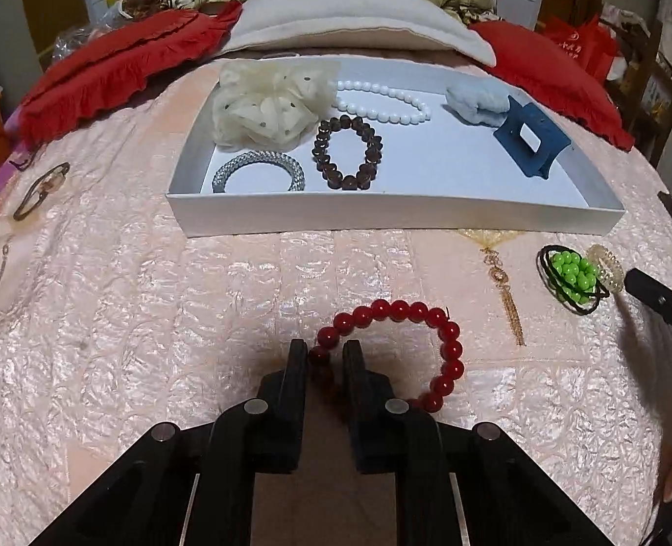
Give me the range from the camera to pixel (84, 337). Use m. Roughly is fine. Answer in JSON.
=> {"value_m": 0.12}
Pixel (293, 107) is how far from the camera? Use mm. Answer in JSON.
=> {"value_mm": 189}
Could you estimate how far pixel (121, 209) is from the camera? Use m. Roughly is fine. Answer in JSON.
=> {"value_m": 0.17}
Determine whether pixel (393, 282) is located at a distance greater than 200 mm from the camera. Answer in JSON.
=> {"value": false}
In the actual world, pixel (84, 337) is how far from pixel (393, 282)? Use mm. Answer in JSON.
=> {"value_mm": 169}
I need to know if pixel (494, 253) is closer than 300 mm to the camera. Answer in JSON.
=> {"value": true}
